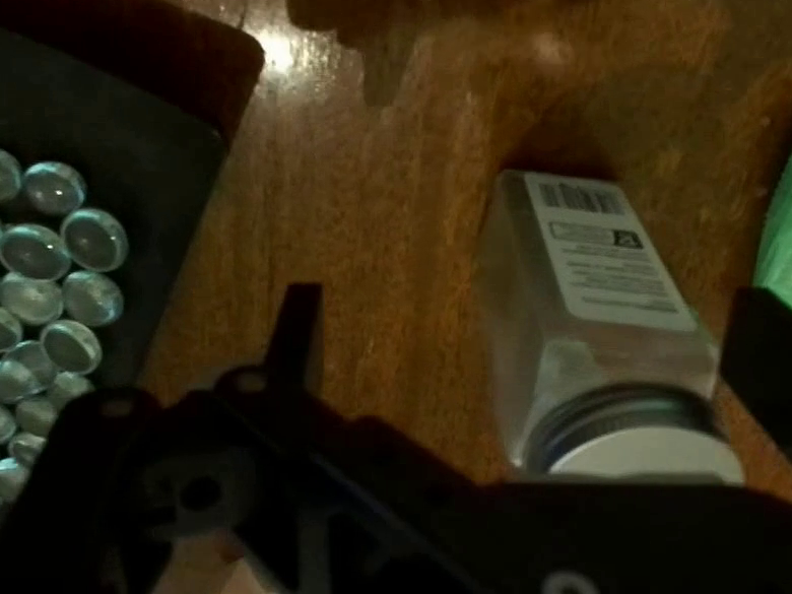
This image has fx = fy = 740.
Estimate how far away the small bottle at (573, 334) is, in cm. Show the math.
Actual span ≈ 5.0 cm
Endpoints: (488, 348), (697, 316)
Span in pixels = √((697 − 488)² + (348 − 316)²) = 211 px
Depth = focal length × actual span / span in pixels = 740 × 5.0 / 211 = 17.5 cm
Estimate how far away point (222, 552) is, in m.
0.313
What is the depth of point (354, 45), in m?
0.209
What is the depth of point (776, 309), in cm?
14.2
